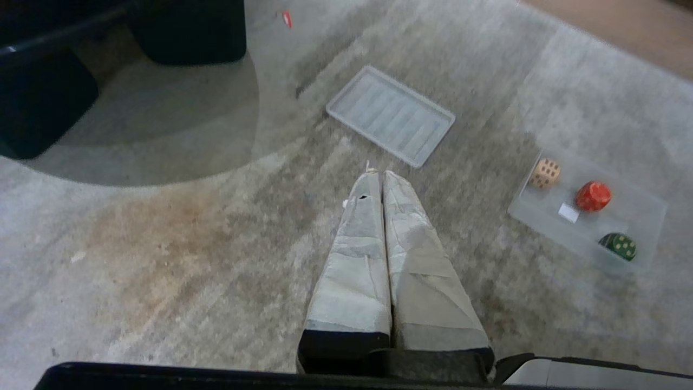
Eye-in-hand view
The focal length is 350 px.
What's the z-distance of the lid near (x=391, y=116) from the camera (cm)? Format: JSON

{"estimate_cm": 86.5}

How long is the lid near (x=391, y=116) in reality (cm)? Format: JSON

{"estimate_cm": 27.8}

